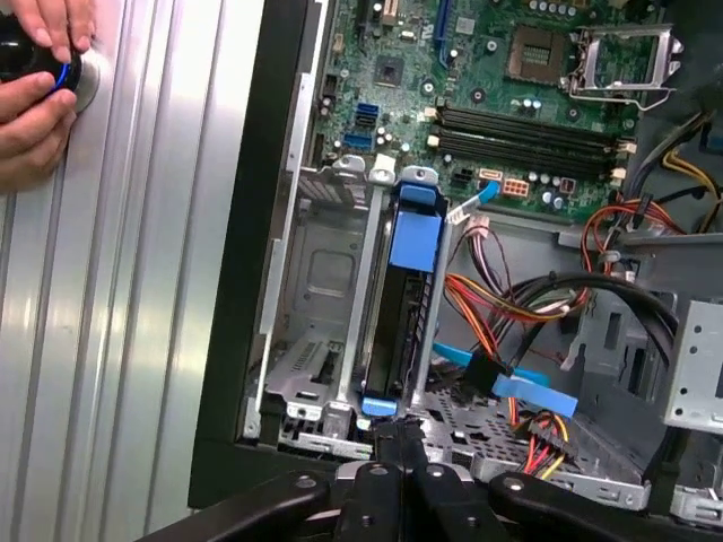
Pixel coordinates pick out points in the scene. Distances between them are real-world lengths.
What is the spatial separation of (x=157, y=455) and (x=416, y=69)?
0.386 m

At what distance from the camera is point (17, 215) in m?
0.374

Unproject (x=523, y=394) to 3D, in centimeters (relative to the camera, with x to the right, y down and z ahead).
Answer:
(6.1, 4.5, 16.8)

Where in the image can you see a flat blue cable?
(530, 391)

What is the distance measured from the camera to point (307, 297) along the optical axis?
0.370 metres

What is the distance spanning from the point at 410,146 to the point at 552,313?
0.531 ft

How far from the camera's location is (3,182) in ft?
1.097

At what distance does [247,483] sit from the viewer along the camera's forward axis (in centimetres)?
20.5

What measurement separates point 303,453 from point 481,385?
0.094 m

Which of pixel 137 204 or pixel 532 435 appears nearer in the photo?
pixel 532 435

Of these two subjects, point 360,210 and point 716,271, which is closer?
point 716,271

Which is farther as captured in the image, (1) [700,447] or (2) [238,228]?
(1) [700,447]

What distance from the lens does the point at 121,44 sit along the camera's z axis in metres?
0.366

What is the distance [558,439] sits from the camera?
20.4cm

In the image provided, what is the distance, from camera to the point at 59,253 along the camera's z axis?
375 millimetres

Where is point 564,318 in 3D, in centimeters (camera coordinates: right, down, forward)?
(16.5, 3.4, 36.1)

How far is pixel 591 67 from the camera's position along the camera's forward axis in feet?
1.094

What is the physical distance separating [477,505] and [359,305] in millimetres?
130
